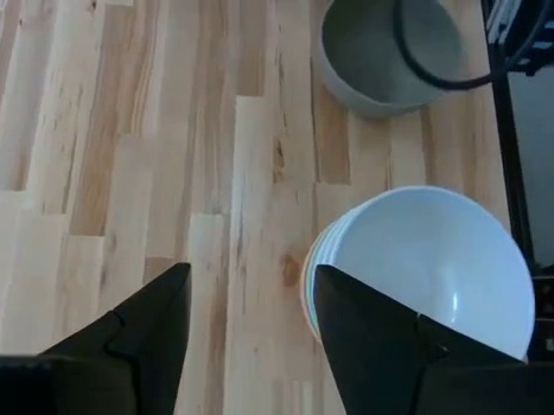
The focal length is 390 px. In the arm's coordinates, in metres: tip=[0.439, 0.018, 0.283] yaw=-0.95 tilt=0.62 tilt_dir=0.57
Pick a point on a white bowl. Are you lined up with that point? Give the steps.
White bowl: at (418, 242)
Where the gripper would land if lowered vertically: (226, 311)
Error right in the picture ≈ 0.165 m
Error up in the picture ≈ 0.055 m
Picture right, in the arm's axes = (cos(yaw), sin(yaw)) = (cos(-0.95), sin(-0.95)) = (0.582, -0.813)
Picture up, in the arm's axes = (-sin(yaw), cos(yaw)) = (0.813, 0.582)
Move = error right · picture right + error up · picture up = 0.165 · (0.582, -0.813) + 0.055 · (0.813, 0.582) = (0.141, -0.102) m
Goal = tip + move = (0.439, 0.018) + (0.141, -0.102) = (0.580, -0.084) m
Distance to move = √(0.141² + (-0.102)²) = 0.174 m
Lined up (within 0.02 m)? 0.174 ≥ 0.02, so no
